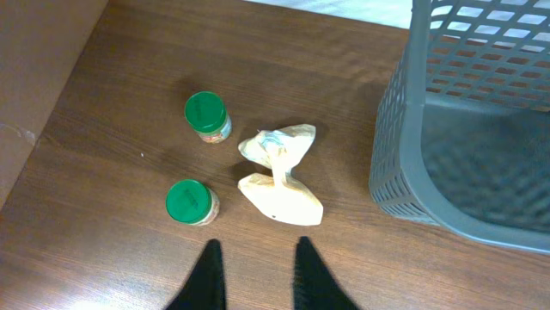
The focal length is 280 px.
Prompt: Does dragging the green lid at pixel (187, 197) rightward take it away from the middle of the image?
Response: no

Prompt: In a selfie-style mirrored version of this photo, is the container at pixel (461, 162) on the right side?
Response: no

